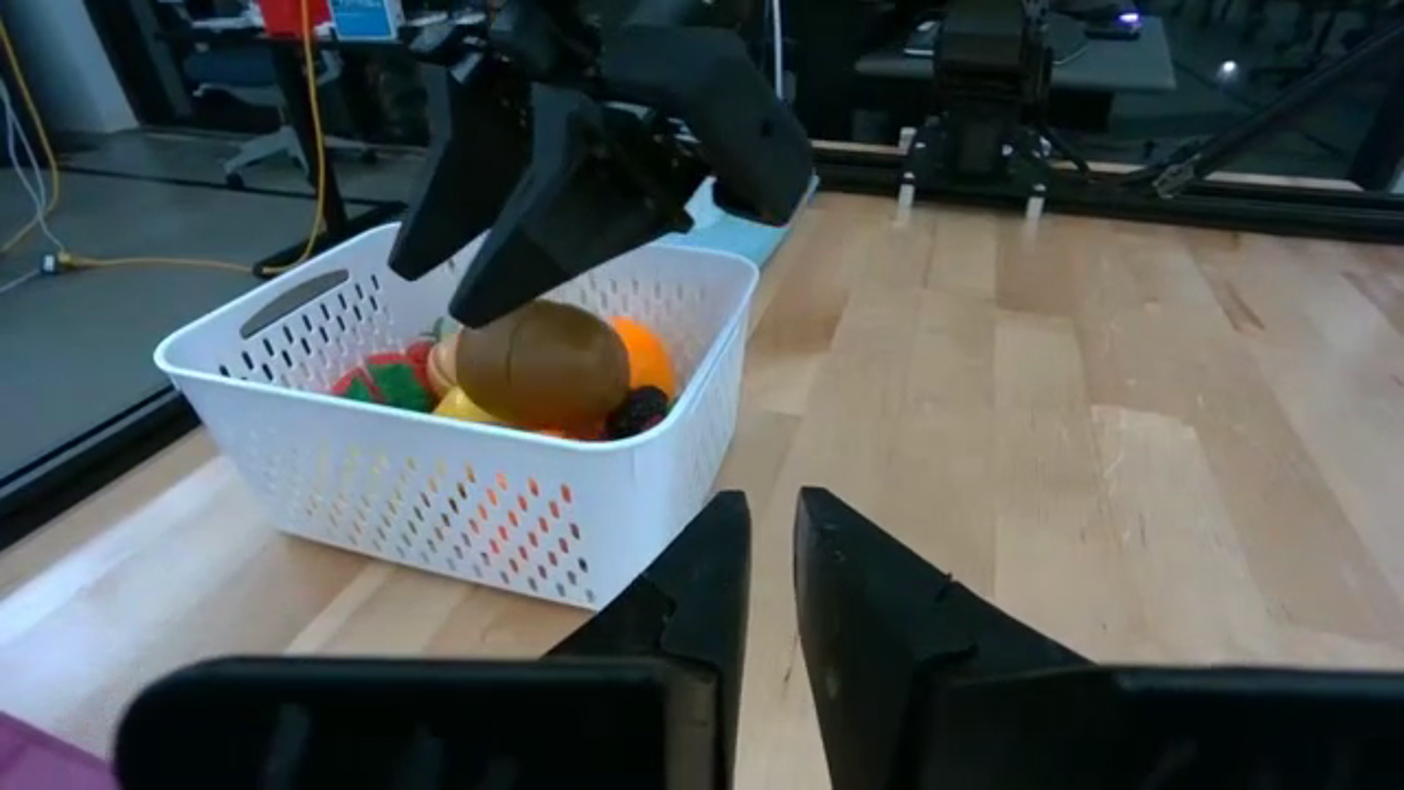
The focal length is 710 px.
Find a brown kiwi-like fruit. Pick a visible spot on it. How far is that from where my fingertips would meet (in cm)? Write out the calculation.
Where the fingertips would meet: pixel (774, 526), depth ≈ 11.0 cm
Brown kiwi-like fruit: pixel (542, 360), depth ≈ 24.9 cm
Ahead = object depth − fingertip depth = 24.9 − 11.0 = 13.9 cm
Right of the fingertips ≈ -6.8 cm
Down from the fingertips ≈ -3.3 cm
Distance = √(ahead² + right² + down²) = √(13.9² + (-6.8)² + (-3.3)²) = 15.8 cm
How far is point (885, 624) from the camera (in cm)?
6.6
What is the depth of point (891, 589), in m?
0.073
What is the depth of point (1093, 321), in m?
0.439
